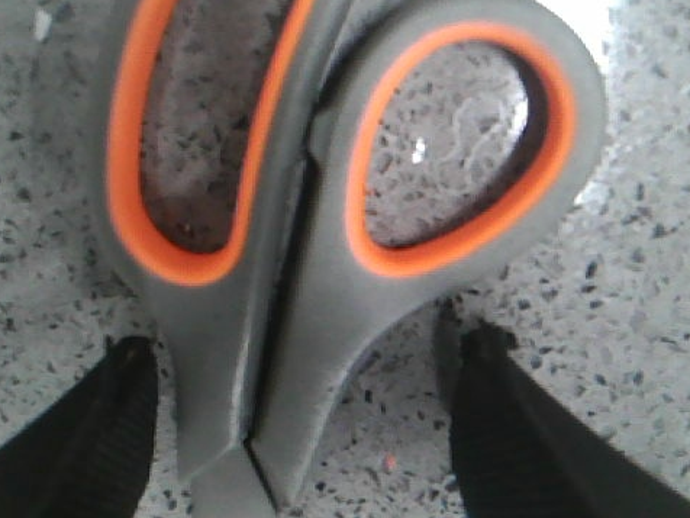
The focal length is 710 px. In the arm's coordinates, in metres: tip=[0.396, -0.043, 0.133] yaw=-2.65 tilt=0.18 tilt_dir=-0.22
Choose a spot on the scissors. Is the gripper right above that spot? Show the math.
Scissors: at (270, 318)
Where the gripper would land: (311, 366)
Gap right in the picture ≈ -0.007 m
Gap up in the picture ≈ 0.007 m
Picture right, in the arm's axes = (cos(yaw), sin(yaw)) = (cos(-2.65), sin(-2.65)) = (-0.882, -0.472)
Picture up, in the arm's axes = (-sin(yaw), cos(yaw)) = (0.472, -0.882)
Move = gap right · picture right + gap up · picture up = -0.007 · (-0.882, -0.472) + 0.007 · (0.472, -0.882) = (0.009, -0.003) m
New position = tip + move = (0.396, -0.043) + (0.009, -0.003) = (0.405, -0.046) m
Length of the move = √(0.009² + (-0.003)²) = 0.009 m
Lined up (within 0.02 m)? 0.009 < 0.02, so yes
